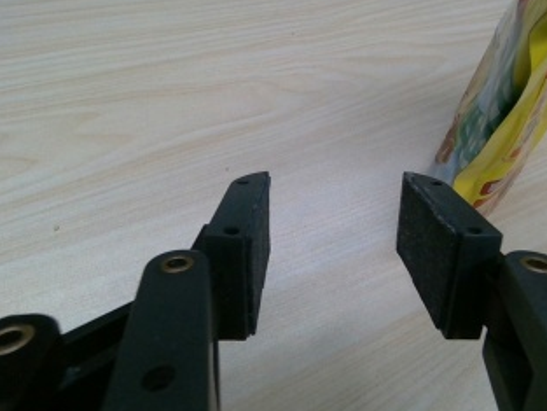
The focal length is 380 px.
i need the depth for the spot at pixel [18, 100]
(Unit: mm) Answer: around 204 mm
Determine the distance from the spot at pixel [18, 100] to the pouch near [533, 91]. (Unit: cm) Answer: around 23 cm
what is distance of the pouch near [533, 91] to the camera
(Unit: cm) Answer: around 9 cm
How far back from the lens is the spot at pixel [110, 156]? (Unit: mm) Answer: around 186 mm
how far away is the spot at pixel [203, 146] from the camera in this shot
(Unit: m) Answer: around 0.19 m
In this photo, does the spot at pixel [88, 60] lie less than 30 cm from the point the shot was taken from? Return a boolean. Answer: true
